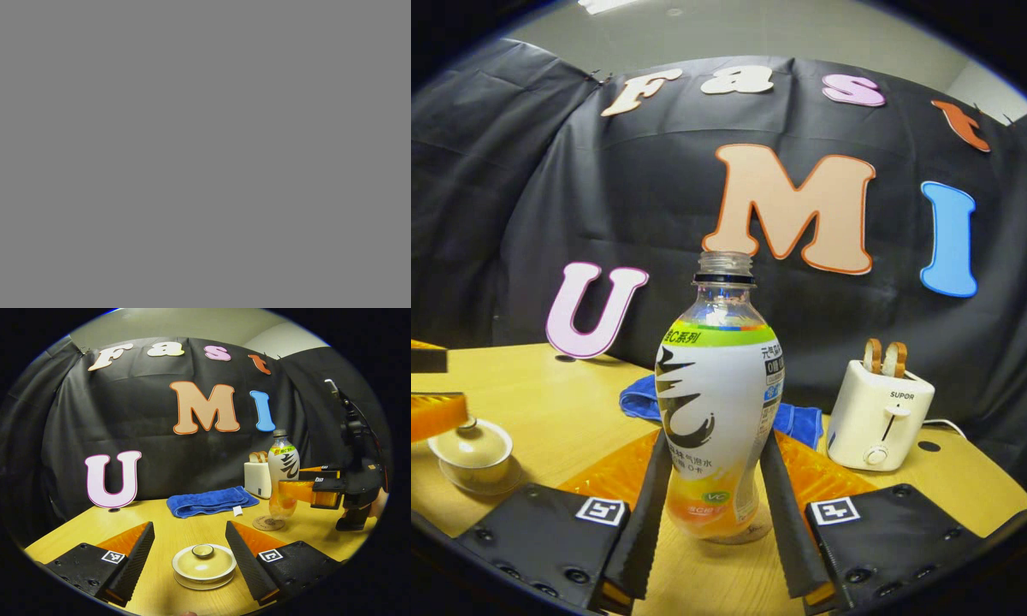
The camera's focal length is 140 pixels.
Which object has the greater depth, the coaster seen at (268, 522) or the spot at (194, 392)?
the spot at (194, 392)
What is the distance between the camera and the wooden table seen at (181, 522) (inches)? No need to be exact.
approx. 16 inches
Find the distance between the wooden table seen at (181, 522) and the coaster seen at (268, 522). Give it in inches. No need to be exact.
approx. 11 inches
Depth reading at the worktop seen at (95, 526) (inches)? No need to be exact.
approx. 12 inches
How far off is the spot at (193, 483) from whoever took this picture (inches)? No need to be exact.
approx. 28 inches
